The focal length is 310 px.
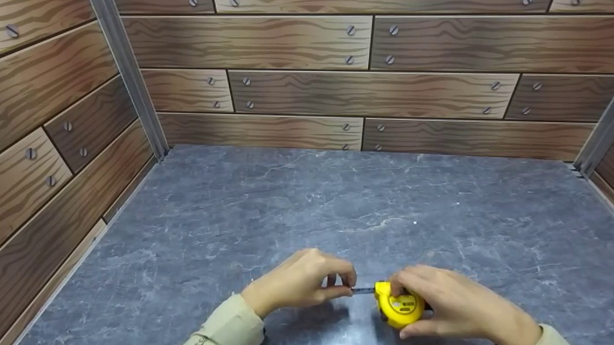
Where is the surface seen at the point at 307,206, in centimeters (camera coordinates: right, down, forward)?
(0.3, 7.9, 72.0)

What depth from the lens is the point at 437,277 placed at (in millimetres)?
424

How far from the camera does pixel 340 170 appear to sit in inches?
32.17

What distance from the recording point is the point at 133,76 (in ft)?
2.589

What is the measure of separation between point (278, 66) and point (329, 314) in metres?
0.560

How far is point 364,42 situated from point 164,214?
1.971 ft

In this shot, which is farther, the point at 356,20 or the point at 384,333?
the point at 356,20

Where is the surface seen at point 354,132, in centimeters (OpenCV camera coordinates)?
(13.0, -11.0, 85.3)

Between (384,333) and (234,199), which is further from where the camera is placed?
(234,199)

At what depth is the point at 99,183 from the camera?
0.735 meters

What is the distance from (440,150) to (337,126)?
0.299 meters

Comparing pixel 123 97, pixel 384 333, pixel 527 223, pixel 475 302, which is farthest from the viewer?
pixel 123 97

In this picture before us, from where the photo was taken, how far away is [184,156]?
0.888 m

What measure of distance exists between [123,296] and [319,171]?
0.492 meters

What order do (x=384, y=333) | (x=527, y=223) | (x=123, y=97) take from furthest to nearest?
(x=123, y=97) > (x=527, y=223) > (x=384, y=333)

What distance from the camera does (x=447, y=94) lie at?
0.756 m

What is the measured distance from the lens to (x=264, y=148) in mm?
907

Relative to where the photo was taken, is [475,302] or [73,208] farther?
[73,208]

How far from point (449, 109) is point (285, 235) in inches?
20.38

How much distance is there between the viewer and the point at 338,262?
18.24 inches

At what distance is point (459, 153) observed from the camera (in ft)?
2.838

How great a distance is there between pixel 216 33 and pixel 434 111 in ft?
1.873

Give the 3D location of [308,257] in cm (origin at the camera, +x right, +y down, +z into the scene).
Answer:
(0.3, 12.6, 46.4)
